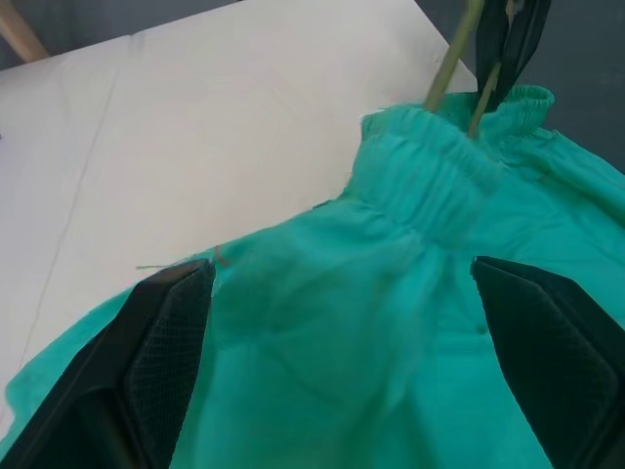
- depth of the spot at pixel column 92, row 166: 38.0 cm
- the spot at pixel column 540, row 301 observed depth: 7.5 cm
- which farther the spot at pixel column 407, row 91 or the spot at pixel column 557, row 296: the spot at pixel column 407, row 91
- point-to-point distance the spot at pixel column 407, row 91–the spot at pixel column 92, row 166: 31.0 cm
- estimated depth of the spot at pixel column 24, row 44: 60.1 cm
- the spot at pixel column 540, row 301 to the spot at pixel column 160, row 362 straight line: 7.3 cm
- the spot at pixel column 422, row 20 camera distance: 40.7 cm
- viewer distance to the spot at pixel column 160, row 362: 6.8 cm
